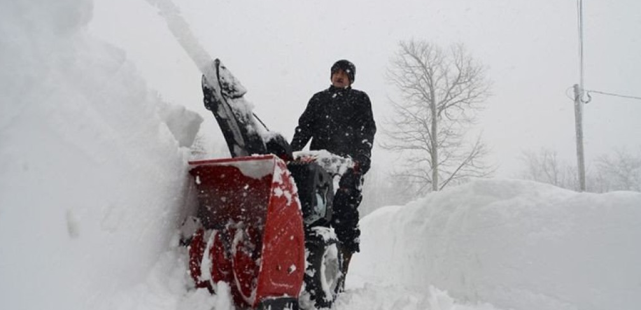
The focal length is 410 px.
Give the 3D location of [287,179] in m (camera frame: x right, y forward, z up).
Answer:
(-0.19, 2.33, -0.14)

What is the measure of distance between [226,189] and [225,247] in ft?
1.25

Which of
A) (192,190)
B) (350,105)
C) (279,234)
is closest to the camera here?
(279,234)

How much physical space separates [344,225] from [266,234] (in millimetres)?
1675

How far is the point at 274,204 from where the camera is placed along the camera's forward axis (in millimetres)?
2191

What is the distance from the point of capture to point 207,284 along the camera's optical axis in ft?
7.53

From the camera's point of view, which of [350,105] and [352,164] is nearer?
[352,164]

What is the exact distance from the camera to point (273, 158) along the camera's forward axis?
7.46 feet

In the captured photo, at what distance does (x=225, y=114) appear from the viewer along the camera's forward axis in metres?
2.67

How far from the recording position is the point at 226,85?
2666mm

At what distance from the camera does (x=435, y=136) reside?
2085 centimetres

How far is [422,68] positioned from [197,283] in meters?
21.2

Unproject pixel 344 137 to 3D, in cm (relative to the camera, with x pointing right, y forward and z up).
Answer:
(23, 388, 17)

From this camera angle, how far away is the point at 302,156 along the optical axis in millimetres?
2867

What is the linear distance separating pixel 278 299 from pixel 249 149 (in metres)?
0.97

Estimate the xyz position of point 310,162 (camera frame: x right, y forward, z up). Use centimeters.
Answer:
(-7, 268, -5)

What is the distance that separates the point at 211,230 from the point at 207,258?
0.70 feet

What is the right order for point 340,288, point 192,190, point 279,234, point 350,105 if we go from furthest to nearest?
point 350,105
point 340,288
point 192,190
point 279,234

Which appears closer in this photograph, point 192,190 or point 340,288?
point 192,190

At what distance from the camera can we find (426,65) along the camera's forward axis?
21960 mm

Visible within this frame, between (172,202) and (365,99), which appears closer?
(172,202)

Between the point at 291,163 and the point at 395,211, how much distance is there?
6.28m

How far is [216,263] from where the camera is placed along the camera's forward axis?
2.27 m
